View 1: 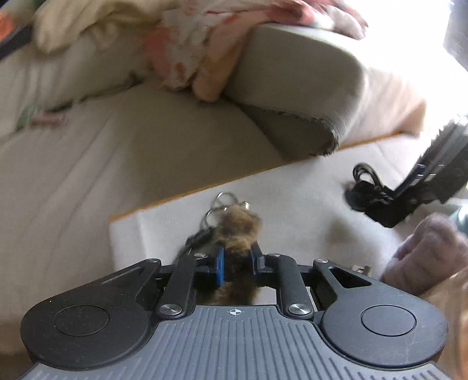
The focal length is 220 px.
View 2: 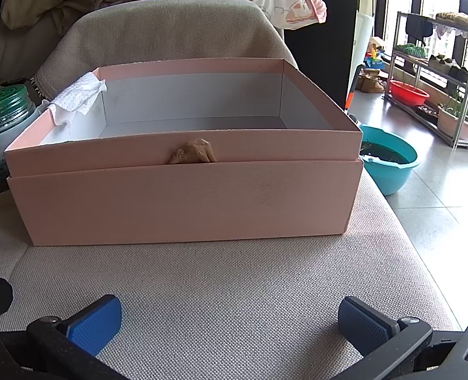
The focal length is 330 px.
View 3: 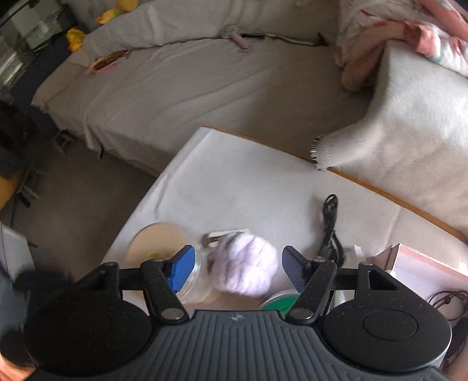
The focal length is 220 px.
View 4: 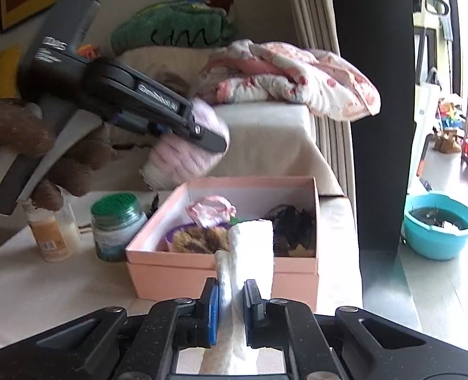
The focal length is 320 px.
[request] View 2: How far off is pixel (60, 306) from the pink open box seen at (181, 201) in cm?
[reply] 8.4 cm.
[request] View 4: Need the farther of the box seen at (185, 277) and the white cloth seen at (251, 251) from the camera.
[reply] The box.
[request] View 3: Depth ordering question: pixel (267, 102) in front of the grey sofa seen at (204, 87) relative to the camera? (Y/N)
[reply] Y.
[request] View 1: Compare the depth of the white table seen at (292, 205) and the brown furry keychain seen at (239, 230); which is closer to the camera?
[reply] The brown furry keychain.
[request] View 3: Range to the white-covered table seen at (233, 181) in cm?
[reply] 30.6 cm.
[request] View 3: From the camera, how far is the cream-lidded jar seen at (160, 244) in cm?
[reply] 17.6 cm.
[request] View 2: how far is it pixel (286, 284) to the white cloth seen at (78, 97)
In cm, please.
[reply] 19.4 cm.
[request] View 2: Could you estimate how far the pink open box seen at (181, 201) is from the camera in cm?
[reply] 17.1 cm.
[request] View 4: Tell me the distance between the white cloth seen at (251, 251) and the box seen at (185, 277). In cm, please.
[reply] 19.7 cm.
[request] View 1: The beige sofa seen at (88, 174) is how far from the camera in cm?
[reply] 30.0 cm.
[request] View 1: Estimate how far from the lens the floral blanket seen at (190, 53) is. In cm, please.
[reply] 38.9 cm.
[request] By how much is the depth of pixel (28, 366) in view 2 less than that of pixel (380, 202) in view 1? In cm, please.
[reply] 8.3 cm.
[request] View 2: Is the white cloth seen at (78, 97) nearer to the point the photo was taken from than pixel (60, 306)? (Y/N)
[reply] N.
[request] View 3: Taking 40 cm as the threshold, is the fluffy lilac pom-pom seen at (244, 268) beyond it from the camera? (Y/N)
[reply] N.
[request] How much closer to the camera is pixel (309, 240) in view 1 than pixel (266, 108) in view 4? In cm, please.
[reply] 42.9 cm.
